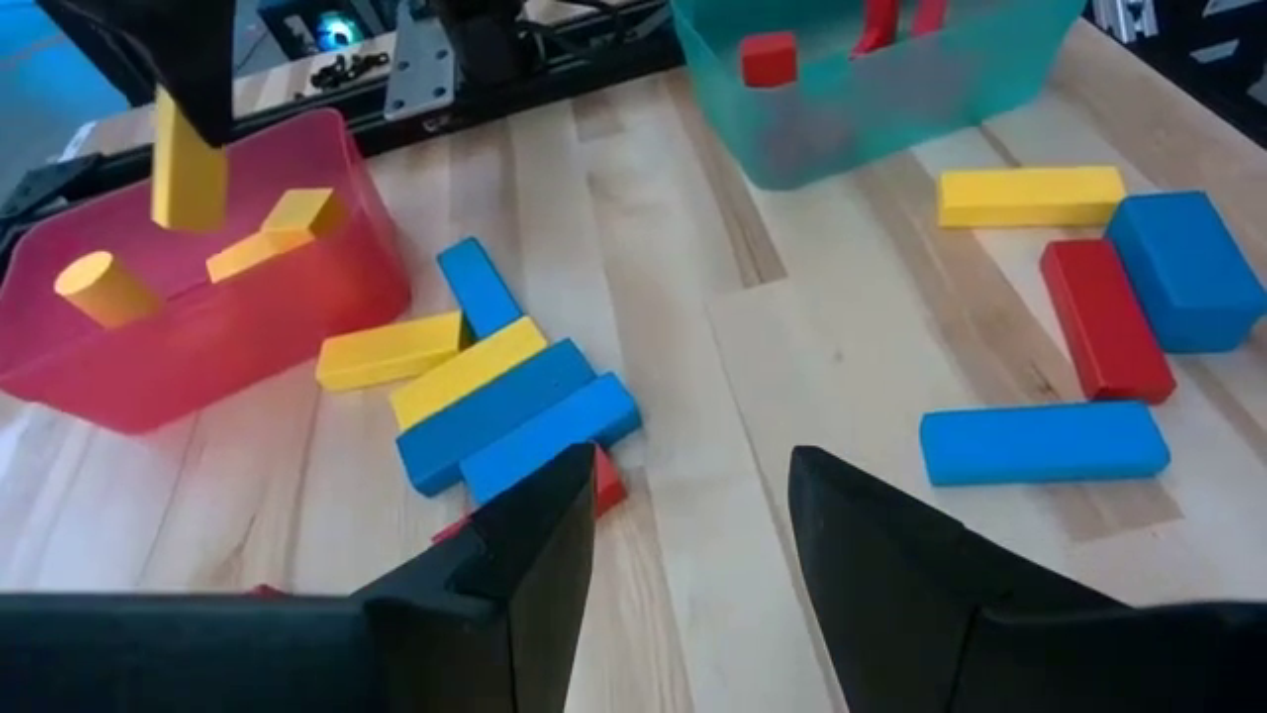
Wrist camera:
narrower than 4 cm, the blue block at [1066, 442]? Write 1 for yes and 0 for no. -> 1
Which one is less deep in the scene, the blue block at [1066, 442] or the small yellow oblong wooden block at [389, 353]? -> Looks like the blue block.
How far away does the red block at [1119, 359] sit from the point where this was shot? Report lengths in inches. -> Maybe 9.3 in.
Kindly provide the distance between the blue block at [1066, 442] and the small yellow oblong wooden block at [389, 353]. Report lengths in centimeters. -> About 28.9 cm.
